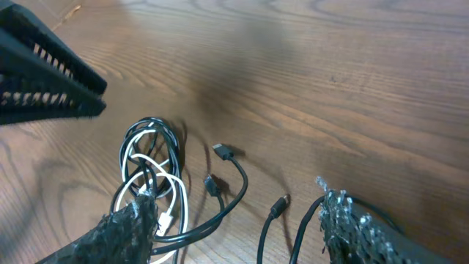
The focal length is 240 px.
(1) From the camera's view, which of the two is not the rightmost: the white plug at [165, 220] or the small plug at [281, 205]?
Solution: the white plug
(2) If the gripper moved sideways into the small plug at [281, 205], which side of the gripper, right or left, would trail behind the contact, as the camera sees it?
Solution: left
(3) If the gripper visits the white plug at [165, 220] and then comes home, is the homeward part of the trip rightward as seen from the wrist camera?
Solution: yes
